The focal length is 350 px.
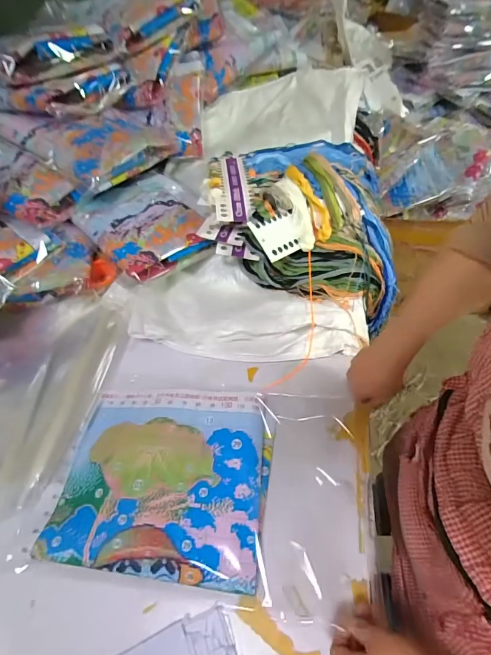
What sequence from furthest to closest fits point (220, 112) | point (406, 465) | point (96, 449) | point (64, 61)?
point (220, 112), point (64, 61), point (96, 449), point (406, 465)

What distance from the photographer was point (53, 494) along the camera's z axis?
1.698 feet

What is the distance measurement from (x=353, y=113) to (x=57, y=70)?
2.301ft

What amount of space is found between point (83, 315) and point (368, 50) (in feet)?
6.222

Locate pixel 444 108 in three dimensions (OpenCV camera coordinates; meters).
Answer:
(0.862, -0.952, 1.518)

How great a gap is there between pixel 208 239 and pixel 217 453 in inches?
15.85

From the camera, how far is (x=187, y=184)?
2.773 feet

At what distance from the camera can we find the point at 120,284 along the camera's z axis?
0.660 metres

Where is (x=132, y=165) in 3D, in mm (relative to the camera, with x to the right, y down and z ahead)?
(-245, -351, 756)

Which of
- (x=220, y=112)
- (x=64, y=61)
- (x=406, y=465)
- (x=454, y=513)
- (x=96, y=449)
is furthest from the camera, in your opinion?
(x=220, y=112)

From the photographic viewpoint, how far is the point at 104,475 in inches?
20.17

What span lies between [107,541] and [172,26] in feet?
3.813

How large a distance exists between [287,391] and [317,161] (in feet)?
1.585

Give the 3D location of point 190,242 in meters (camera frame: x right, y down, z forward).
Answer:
(-0.107, -0.166, 0.680)

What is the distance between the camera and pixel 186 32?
945 mm

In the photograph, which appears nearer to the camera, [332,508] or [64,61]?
[332,508]

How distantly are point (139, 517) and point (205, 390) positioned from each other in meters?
0.194

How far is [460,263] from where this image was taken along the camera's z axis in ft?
1.289

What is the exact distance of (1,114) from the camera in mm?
755

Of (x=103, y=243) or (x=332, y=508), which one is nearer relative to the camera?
(x=332, y=508)

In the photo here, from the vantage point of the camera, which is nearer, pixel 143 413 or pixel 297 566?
pixel 297 566

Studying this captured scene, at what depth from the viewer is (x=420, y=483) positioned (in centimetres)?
40.2

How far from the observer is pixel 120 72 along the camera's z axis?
823 millimetres
